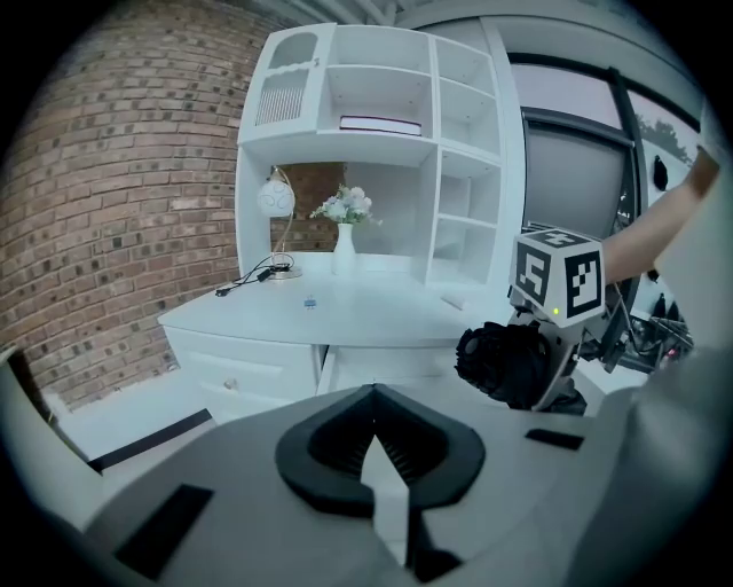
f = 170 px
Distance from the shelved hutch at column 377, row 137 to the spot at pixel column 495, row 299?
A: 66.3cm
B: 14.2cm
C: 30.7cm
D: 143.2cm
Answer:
A
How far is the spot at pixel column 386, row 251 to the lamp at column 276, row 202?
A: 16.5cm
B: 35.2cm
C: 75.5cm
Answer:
C
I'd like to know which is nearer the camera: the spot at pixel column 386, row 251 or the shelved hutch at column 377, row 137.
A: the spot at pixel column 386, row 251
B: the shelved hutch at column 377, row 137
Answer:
B
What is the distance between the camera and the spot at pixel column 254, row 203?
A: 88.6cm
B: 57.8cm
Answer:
B
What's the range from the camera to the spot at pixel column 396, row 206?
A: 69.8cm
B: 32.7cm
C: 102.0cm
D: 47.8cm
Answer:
C
